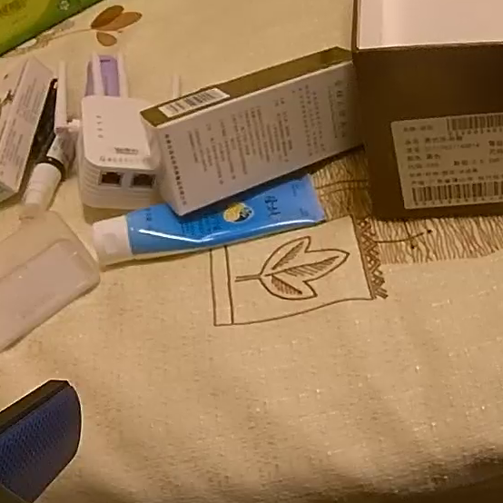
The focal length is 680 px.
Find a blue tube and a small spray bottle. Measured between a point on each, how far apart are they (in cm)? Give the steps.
Blue tube: pixel (212, 224), depth ~ 41.1 cm
Small spray bottle: pixel (42, 179), depth ~ 46.2 cm
Difference across the image ~ 13.5 cm
Depth difference = 46.2 - 41.1 = 5.1 cm
Straight-line distance = sqrt(difference across the image**2 + depth difference**2) = sqrt(13.5**2 + 5.1**2) = 14.4 cm
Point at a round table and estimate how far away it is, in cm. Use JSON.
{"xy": [485, 397], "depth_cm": 31.6}
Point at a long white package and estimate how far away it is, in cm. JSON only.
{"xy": [253, 133], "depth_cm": 40.2}
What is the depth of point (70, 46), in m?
0.63
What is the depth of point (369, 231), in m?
0.40
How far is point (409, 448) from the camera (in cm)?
31.1
